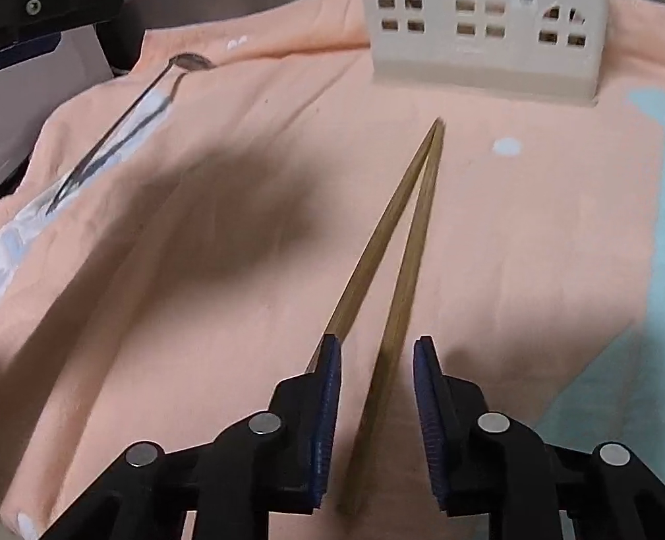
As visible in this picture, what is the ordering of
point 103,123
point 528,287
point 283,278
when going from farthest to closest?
point 103,123 → point 283,278 → point 528,287

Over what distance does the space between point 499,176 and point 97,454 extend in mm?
257

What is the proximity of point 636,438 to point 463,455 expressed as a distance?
0.098 meters

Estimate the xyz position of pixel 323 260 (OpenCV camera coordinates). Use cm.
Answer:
(-0.5, -0.4, 19.9)

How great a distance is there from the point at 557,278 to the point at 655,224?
3.03 inches

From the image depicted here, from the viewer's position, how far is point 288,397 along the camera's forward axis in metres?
0.093

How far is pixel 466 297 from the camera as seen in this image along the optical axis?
169 millimetres

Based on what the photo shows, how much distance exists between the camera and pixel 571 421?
12.3 centimetres

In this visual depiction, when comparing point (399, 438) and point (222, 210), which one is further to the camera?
point (222, 210)

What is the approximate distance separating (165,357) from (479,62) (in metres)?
0.285

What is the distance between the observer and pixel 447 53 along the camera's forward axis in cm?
26.8

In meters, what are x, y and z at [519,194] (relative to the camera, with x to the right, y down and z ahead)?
(0.102, -0.041, 0.202)

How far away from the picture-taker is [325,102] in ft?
1.004

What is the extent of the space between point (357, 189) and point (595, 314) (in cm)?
14.4

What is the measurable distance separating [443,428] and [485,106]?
0.851 feet

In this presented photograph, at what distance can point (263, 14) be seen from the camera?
401mm

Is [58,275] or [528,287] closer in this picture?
[528,287]

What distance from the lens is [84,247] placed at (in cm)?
24.8

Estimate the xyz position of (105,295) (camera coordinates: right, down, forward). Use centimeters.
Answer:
(-13.5, 1.6, 21.4)

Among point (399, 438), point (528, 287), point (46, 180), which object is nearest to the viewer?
point (399, 438)

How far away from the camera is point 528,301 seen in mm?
160

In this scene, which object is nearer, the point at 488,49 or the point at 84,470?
the point at 84,470

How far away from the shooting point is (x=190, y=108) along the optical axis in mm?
357
